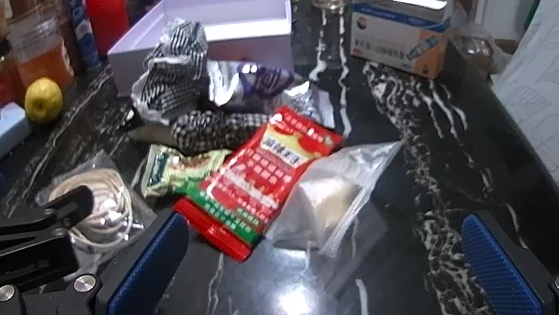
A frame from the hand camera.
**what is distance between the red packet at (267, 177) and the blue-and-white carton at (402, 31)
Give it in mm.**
239 mm

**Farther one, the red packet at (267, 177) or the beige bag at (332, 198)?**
The red packet

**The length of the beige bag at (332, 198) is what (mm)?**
81 mm

